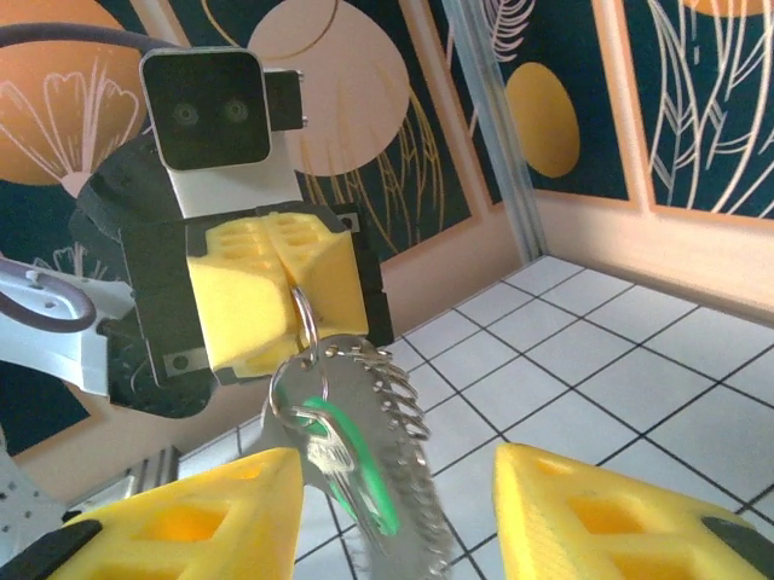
How much further along its pointing direction must the tool tip go to reach the level of the green-headed key at (x=363, y=477)? Report lengths in cm.
Answer:
2.3
In the camera on the hand, the green-headed key at (x=363, y=477) is how much up or down from the gripper center line? Report lengths in cm.
Answer:
down: 2.7
